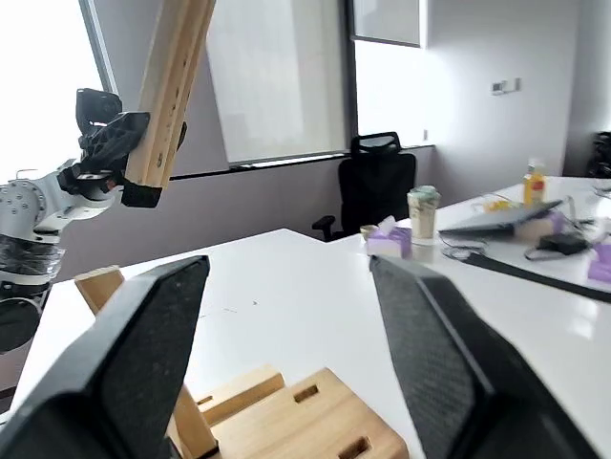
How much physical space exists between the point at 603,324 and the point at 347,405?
0.455 meters

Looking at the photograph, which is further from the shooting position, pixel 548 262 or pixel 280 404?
pixel 548 262

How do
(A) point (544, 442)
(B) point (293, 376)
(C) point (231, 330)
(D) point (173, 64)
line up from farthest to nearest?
1. (C) point (231, 330)
2. (B) point (293, 376)
3. (D) point (173, 64)
4. (A) point (544, 442)

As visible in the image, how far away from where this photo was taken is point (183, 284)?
3.29 inches

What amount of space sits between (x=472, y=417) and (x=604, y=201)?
149.2 cm

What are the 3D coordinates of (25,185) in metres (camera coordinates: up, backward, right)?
(0.073, -0.340, -0.325)

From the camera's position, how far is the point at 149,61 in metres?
0.286

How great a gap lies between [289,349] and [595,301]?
55.7 centimetres

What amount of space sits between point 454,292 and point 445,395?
0.073 feet

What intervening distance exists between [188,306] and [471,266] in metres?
0.755

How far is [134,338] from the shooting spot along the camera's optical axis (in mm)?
62

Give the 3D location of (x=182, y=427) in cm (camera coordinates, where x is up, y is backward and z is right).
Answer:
(-17.6, -28.2, -11.4)

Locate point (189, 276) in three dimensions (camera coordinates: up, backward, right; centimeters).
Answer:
(-0.9, -8.7, -3.3)

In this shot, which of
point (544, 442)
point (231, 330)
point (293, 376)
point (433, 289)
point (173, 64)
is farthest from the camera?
point (231, 330)

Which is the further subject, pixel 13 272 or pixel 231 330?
pixel 231 330

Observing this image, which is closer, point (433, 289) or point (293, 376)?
point (433, 289)

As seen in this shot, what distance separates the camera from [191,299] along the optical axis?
8.8cm

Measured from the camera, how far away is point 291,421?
12.70 inches

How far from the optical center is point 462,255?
743mm

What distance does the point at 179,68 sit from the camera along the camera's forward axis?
291mm

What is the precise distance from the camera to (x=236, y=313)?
1.910ft

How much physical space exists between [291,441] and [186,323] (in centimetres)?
28.2

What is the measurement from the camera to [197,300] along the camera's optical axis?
0.092 metres
